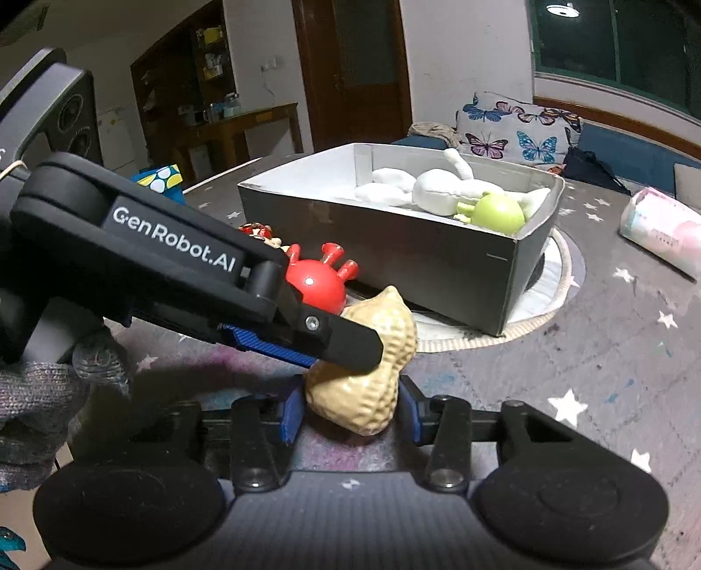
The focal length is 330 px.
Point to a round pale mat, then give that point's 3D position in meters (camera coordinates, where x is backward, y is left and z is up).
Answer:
(565,281), at (-0.239, -0.189, 0.020)

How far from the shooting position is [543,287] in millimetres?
239

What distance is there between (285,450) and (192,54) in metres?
4.003

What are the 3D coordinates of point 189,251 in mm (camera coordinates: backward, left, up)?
(-77, 42, 14)

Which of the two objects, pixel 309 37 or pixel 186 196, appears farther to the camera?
pixel 309 37

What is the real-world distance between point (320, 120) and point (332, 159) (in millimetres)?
2241

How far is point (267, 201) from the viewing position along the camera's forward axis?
0.939ft

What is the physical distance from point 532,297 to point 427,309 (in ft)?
0.292

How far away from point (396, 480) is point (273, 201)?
0.874 ft

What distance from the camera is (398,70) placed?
1.725 m

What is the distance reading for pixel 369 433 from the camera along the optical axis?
0.458 feet

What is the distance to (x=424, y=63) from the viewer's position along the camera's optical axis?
62.93 inches

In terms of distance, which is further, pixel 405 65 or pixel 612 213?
pixel 405 65

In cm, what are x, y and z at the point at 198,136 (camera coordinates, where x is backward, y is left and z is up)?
(-197.6, 110.3, 122.4)

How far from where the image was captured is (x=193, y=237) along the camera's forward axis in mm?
77

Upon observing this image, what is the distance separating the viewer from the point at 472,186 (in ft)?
0.991

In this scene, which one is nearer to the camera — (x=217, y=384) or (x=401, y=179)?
(x=217, y=384)

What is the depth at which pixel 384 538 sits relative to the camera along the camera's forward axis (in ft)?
0.135
